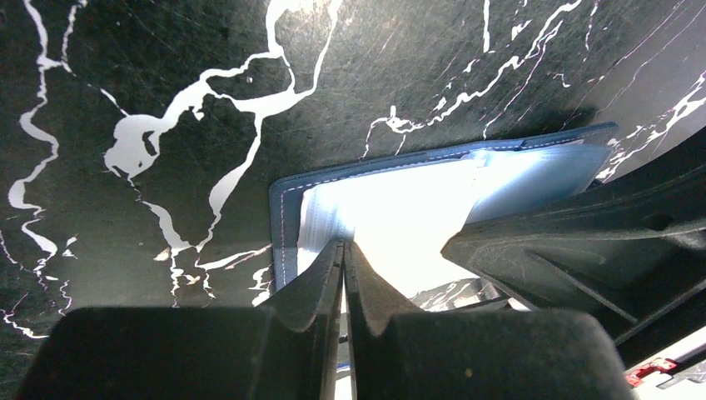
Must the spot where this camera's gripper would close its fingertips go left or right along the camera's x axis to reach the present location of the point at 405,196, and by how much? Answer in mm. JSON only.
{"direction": "right", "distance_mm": 25}

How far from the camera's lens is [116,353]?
3.1 centimetres

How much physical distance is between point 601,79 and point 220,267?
168 mm

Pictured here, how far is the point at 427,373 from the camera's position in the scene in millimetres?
32

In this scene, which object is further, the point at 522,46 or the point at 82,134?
the point at 522,46

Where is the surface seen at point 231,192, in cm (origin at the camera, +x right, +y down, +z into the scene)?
(-3.6, -0.3, 11.2)

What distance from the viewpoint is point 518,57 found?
113 millimetres

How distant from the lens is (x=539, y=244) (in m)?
0.16

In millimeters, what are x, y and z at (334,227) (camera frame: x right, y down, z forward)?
(-5, 10, 142)

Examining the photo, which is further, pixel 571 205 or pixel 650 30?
pixel 571 205

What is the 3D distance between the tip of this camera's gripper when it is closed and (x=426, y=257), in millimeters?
56

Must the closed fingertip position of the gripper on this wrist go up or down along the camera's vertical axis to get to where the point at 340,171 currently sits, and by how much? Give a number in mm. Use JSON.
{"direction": "up", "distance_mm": 29}

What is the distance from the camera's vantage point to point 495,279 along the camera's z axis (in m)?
0.17

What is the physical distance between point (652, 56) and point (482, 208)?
8.8cm

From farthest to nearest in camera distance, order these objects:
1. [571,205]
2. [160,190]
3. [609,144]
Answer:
[609,144], [571,205], [160,190]

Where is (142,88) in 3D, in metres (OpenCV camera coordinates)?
(-0.044, -0.025, 0.076)

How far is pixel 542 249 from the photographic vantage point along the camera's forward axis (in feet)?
0.52

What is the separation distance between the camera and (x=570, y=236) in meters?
0.14

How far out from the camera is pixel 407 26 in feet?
0.29

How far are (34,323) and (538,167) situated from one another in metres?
0.21

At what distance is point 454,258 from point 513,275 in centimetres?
2.7

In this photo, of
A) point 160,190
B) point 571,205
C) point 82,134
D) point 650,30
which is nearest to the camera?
point 82,134

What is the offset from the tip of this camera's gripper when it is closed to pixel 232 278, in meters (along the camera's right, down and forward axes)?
(-0.046, 0.014, 0.003)

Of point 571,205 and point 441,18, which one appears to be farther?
point 571,205

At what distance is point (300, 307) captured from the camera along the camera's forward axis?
78 millimetres

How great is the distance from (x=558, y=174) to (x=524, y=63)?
0.245 feet
